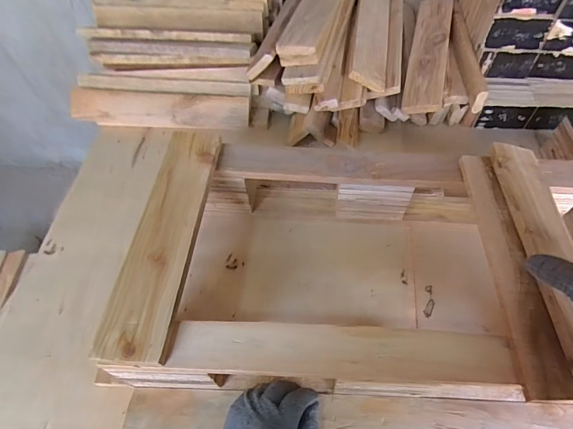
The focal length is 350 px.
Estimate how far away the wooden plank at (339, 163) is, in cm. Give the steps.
Edge pixels: (218, 160), (459, 171)
Real span ≈ 37.8 cm
Apparent span = √((459 − 218)² + (171 − 160)²) = 241 px
Distance from the camera = focal length × real span ÷ apparent span = 350 × 37.8 ÷ 241 = 54.9 cm
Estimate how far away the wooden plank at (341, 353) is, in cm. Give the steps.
Edge pixels: (173, 344), (511, 362)
Real span ≈ 38.8 cm
Apparent span = √((511 − 173)² + (362 − 344)²) = 338 px
Distance from the camera = focal length × real span ÷ apparent span = 350 × 38.8 ÷ 338 = 40.2 cm
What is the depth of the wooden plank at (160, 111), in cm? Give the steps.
Edge pixels: (70, 105), (249, 116)
Real span ≈ 36.8 cm
Apparent span = √((249 − 70)² + (116 − 105)²) = 179 px
Distance from the camera = focal length × real span ÷ apparent span = 350 × 36.8 ÷ 179 = 72.0 cm
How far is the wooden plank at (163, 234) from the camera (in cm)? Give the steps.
Edge pixels: (186, 132), (126, 364)
Real span ≈ 31.7 cm
Apparent span = √((186 − 126)² + (364 − 132)²) = 240 px
Distance from the camera = focal length × real span ÷ apparent span = 350 × 31.7 ÷ 240 = 46.2 cm
